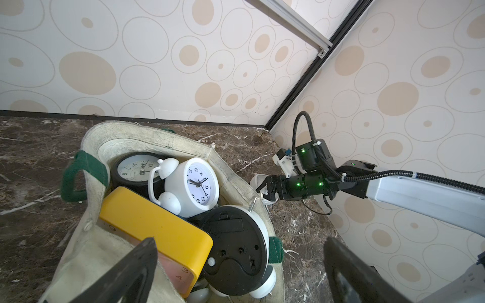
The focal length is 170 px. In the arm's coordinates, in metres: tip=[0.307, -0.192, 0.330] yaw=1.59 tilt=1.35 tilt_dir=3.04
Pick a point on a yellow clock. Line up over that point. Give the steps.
Yellow clock: pixel (132, 218)
Spot straight below the gripper: below the picture
Offset right in the picture: about -0.070 m
Offset up in the picture: about 0.060 m
Picture right, in the arm's axes = (cos(yaw), sin(yaw)) = (cos(1.59), sin(1.59)) = (-0.019, 1.000)
Picture up, in the arm's axes = (-sin(yaw), cos(yaw)) = (-1.000, -0.019)
Move = offset right * picture right + offset up * picture up = -0.070 * (-0.019, 1.000) + 0.060 * (-1.000, -0.019) = (-0.059, -0.071) m
Target = tip + move = (0.307, -0.192) + (-0.059, -0.071) = (0.248, -0.263) m
Distance to move = sqrt((-0.059)^2 + (-0.071)^2) = 0.092 m
Already lined up (within 0.02 m)? 0.092 >= 0.02, so no
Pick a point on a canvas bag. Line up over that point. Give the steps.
Canvas bag: pixel (95, 250)
Spot straight below the gripper: below the picture
Offset right in the picture: about -0.085 m
Offset up in the picture: about 0.021 m
Picture right, in the arm's axes = (cos(yaw), sin(yaw)) = (cos(1.59), sin(1.59)) = (-0.019, 1.000)
Picture up, in the arm's axes = (-sin(yaw), cos(yaw)) = (-1.000, -0.019)
Move = offset right * picture right + offset up * picture up = -0.085 * (-0.019, 1.000) + 0.021 * (-1.000, -0.019) = (-0.019, -0.085) m
Target = tip + move = (0.307, -0.192) + (-0.019, -0.085) = (0.288, -0.277) m
Distance to move = sqrt((-0.019)^2 + (-0.085)^2) = 0.087 m
Already lined up (within 0.02 m)? 0.087 >= 0.02, so no
